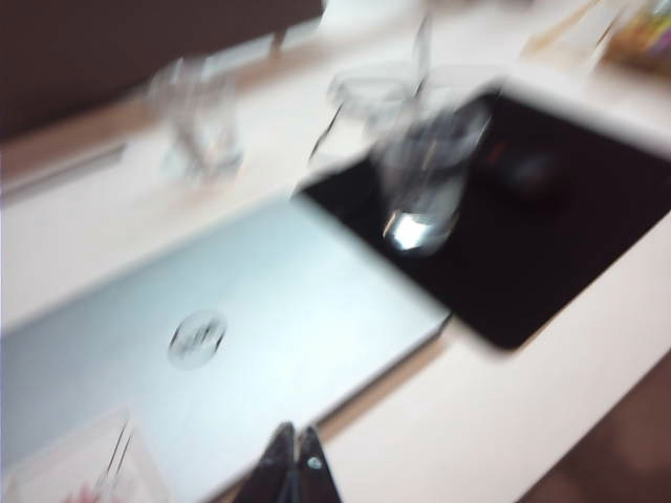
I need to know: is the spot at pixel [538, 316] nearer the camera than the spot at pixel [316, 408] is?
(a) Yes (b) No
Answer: b
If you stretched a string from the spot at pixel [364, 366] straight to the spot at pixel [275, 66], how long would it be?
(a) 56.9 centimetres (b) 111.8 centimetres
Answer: a
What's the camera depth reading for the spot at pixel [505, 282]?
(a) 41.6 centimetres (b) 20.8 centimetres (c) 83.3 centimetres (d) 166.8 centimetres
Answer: a
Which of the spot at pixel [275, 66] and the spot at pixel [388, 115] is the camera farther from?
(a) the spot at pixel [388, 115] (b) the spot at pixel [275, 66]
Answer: b
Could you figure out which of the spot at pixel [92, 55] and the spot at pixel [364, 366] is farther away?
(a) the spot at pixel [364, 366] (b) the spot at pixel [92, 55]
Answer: b
